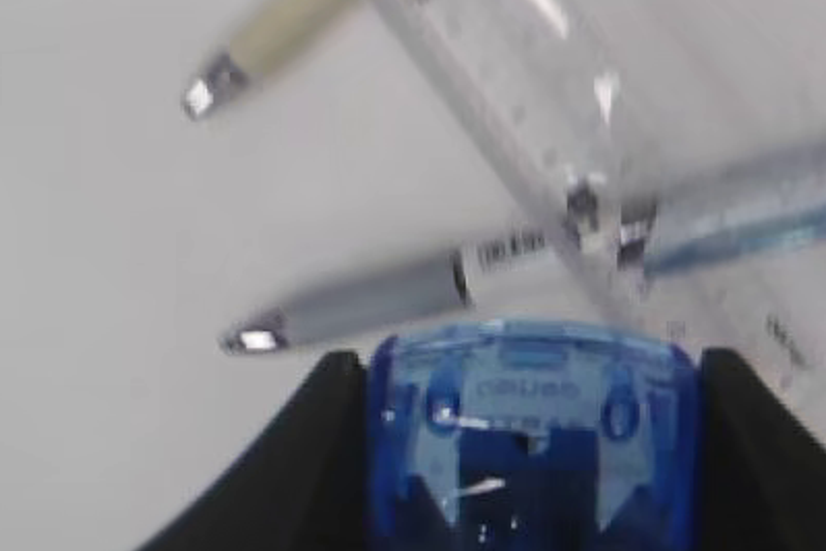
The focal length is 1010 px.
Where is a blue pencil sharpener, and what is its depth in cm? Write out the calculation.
Position in the image: (528, 491)
Edge pixels: (369, 497), (694, 497)
Size in pixels = 694 - 369 = 325 px
True size ≈ 3.4 cm
Distance from the camera = focal length × true size / size in pixels = 1010 × 3.4 / 325 = 10.6 cm
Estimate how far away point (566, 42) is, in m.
0.198
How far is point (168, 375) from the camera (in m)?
0.229
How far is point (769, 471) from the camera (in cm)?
8.8
